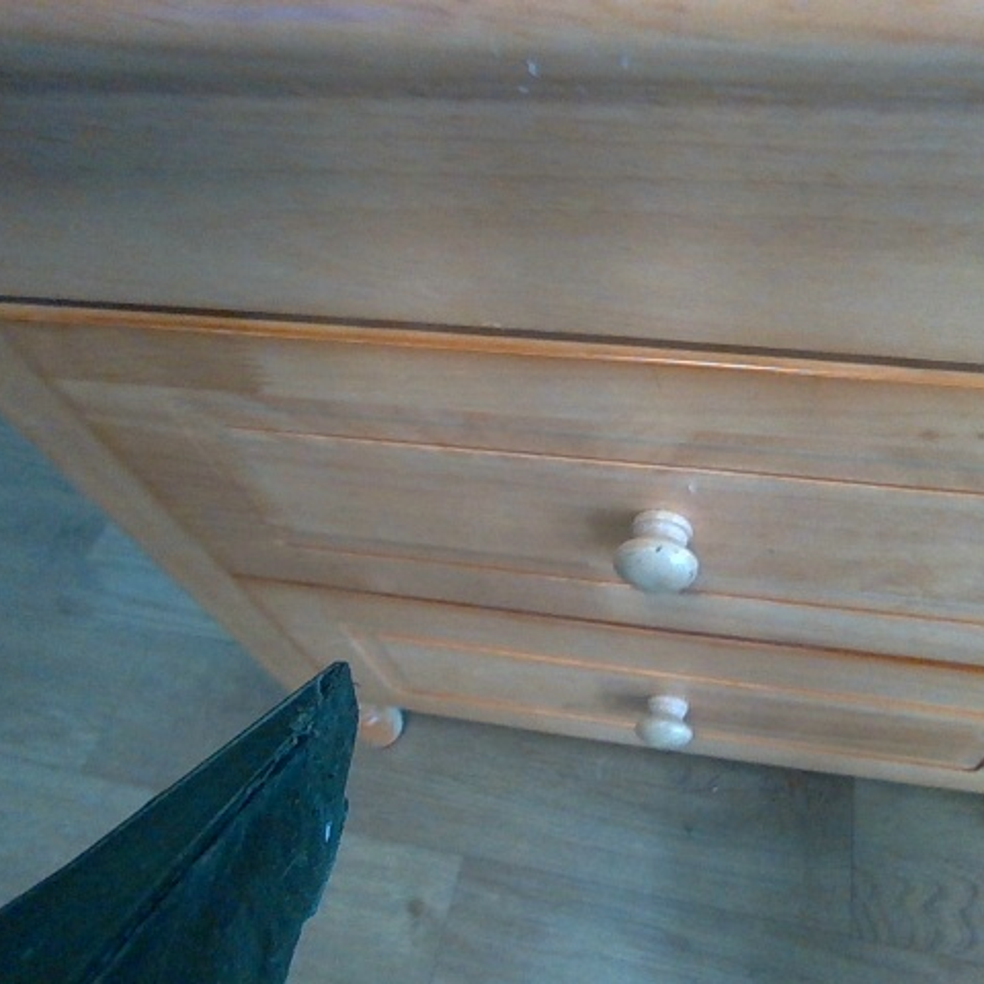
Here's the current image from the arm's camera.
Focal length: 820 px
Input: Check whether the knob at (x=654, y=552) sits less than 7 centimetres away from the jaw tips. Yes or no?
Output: No
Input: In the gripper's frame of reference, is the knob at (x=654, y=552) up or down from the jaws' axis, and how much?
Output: Down 5.8 centimetres
